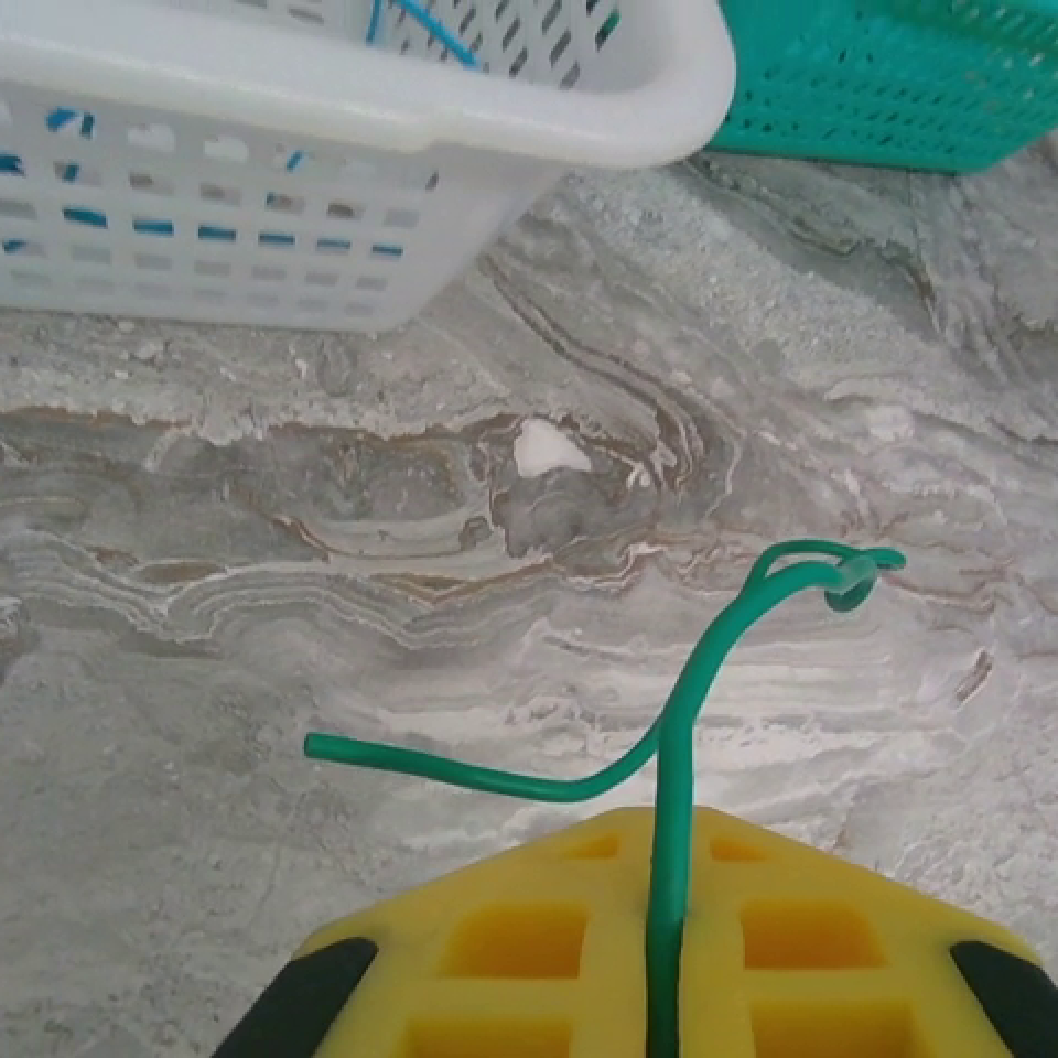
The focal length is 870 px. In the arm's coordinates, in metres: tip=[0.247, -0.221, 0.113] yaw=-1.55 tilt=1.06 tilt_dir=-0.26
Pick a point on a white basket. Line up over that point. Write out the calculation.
White basket: pixel (177, 159)
Spot straight below the gripper: (439, 944)
Error right in the image ≈ -0.075 m
Error up in the image ≈ 0.103 m
Image right, in the arm's axes = (cos(yaw), sin(yaw)) = (cos(-1.55), sin(-1.55)) = (0.021, -1.000)
Image up, in the arm's axes = (-sin(yaw), cos(yaw)) = (1.000, 0.021)
Move = error right × image right + error up × image up = -0.075 × (0.021, -1.000) + 0.103 × (1.000, 0.021) = (0.101, 0.077) m
Target = tip + move = (0.247, -0.221) + (0.101, 0.077) = (0.348, -0.144) m
Distance to move = √(0.101² + 0.077²) = 0.127 m
Lined up before the move (within 0.02 m)? 0.127 ≥ 0.02, so no
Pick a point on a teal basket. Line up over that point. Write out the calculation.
Teal basket: pixel (944, 87)
Spot straight below the gripper: (439, 944)
Error right in the image ≈ 0.134 m
Error up in the image ≈ 0.286 m
Image right, in the arm's axes = (cos(yaw), sin(yaw)) = (cos(-1.55), sin(-1.55)) = (0.021, -1.000)
Image up, in the arm's axes = (-sin(yaw), cos(yaw)) = (1.000, 0.021)
Move = error right × image right + error up × image up = 0.134 × (0.021, -1.000) + 0.286 × (1.000, 0.021) = (0.289, -0.128) m
Target = tip + move = (0.247, -0.221) + (0.289, -0.128) = (0.536, -0.349) m
Distance to move = √(0.289² + (-0.128)²) = 0.316 m
Lined up before the move (within 0.02 m)? 0.316 ≥ 0.02, so no
